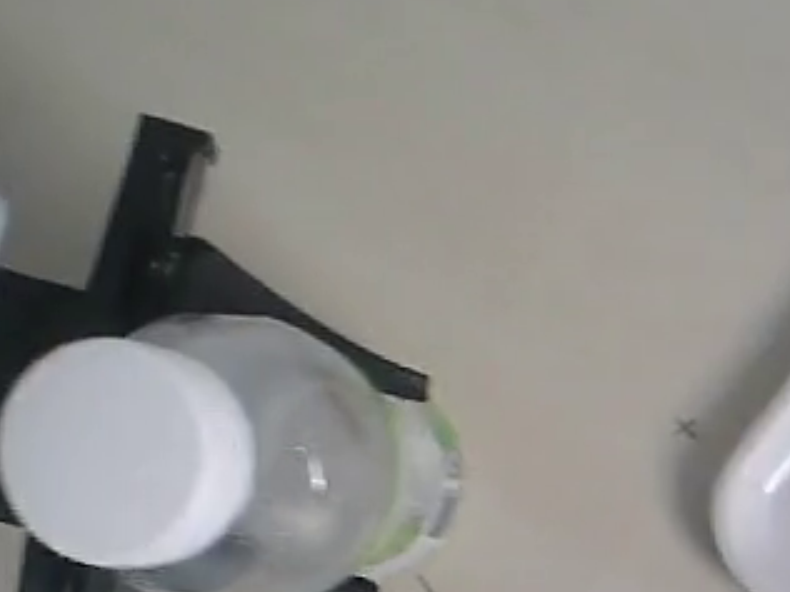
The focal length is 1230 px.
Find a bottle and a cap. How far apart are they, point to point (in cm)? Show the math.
Bottle: pixel (218, 460), depth ≈ 21.5 cm
Cap: pixel (123, 453), depth ≈ 21.2 cm
Difference across the image ≈ 1.6 cm
Depth difference = 21.5 − 21.2 = 0.3 cm
Total distance = √(difference across the image² + depth difference²) = √(1.6² + 0.3²) = 1.6 cm
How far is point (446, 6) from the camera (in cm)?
47.1
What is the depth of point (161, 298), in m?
0.323
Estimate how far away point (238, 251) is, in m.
0.475
